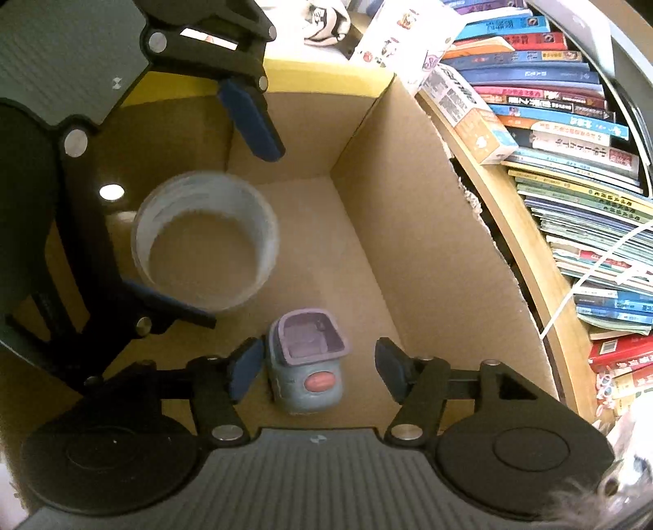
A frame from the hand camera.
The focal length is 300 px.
Query: How distant is the spot at (365, 270) from the spot at (132, 181) in millimeters?
Result: 183 mm or so.
Query: How distant is the spot at (573, 298) from the spot at (465, 115) in millimeters?
Result: 259 mm or so.
Query: How distant is the spot at (537, 67) from the spot at (420, 92) in millimeters?
Result: 160 mm or so.
Query: Which is more close to camera, the spot at (573, 298) or the spot at (537, 67)?
Result: It looks like the spot at (537, 67) is nearer.
Query: What distance separates the spot at (365, 270) from the camera in millimeters?
Result: Depth: 235 mm.
Query: What's the depth to the spot at (465, 115) in millimeters?
Result: I'd estimate 287 mm.
